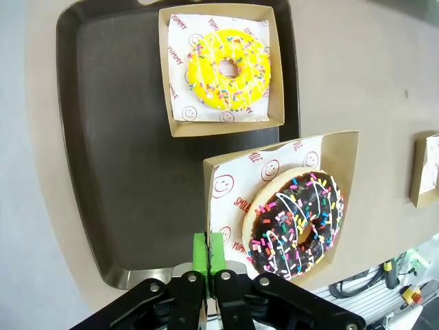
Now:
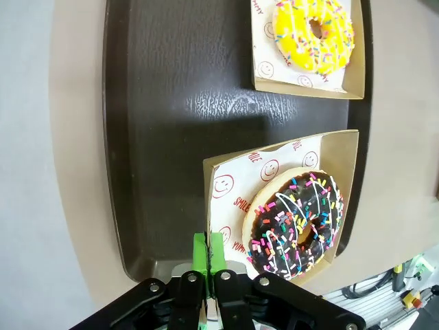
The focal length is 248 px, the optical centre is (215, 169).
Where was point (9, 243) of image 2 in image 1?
[17, 261]
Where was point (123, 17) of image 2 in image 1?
[73, 86]
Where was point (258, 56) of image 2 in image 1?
[179, 103]
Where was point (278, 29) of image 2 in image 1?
[190, 79]
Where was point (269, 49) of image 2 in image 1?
[188, 95]
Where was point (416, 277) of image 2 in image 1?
[411, 273]
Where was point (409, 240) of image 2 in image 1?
[382, 243]
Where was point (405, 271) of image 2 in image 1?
[398, 268]
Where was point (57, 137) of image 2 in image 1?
[42, 181]
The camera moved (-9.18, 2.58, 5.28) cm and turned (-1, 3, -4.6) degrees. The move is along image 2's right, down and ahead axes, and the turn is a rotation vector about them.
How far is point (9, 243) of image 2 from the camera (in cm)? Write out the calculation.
In image 1: (17, 261)
Lens distortion: too large to triangulate
Estimated depth: about 24.3 cm
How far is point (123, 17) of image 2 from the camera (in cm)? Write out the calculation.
In image 1: (73, 86)
Lens distortion: too large to triangulate
Estimated depth: about 19.9 cm
